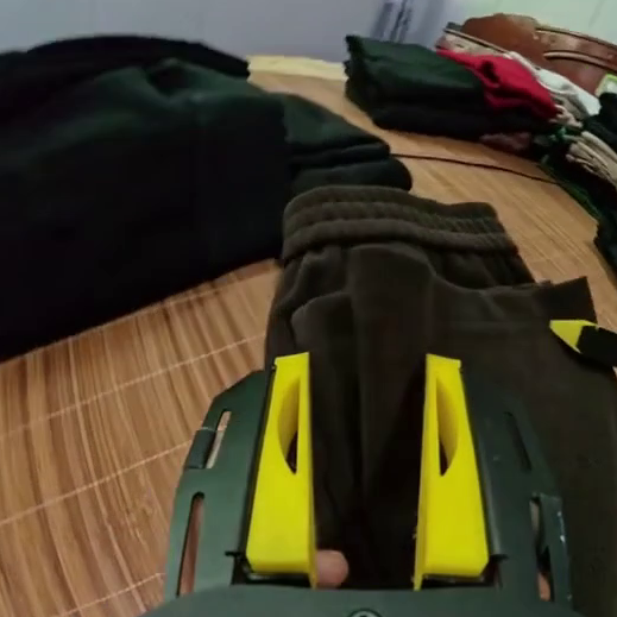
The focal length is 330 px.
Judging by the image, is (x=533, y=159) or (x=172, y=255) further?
(x=533, y=159)

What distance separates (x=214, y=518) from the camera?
0.213 feet

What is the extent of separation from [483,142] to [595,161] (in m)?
0.349

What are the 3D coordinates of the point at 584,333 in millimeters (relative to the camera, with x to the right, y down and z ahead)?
(208, 11, 200)

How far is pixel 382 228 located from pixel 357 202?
0.034m

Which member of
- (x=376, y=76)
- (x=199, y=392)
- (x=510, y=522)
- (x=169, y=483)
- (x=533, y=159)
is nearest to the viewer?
(x=510, y=522)

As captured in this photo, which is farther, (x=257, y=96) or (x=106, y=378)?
(x=257, y=96)

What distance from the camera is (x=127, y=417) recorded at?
0.197 m

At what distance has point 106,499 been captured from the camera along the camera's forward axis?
16.0 cm

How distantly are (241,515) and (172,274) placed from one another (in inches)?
9.13

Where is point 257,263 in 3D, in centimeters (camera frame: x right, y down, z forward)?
(-4.7, -4.2, 30.9)

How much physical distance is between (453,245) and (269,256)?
0.535 ft

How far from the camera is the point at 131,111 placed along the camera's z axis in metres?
0.252

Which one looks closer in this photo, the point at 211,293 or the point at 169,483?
the point at 169,483

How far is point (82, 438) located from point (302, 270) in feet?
0.611

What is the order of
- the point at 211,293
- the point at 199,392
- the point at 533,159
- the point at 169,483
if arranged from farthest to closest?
the point at 533,159 → the point at 211,293 → the point at 199,392 → the point at 169,483

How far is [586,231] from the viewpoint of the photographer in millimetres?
623

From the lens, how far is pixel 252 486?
2.85 inches

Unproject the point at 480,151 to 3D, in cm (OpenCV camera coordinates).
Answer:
(42.2, -42.2, 75.4)

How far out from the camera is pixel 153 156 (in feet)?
0.830

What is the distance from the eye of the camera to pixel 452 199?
0.495m

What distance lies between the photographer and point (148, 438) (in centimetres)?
19.1

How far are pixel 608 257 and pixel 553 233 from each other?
0.478ft
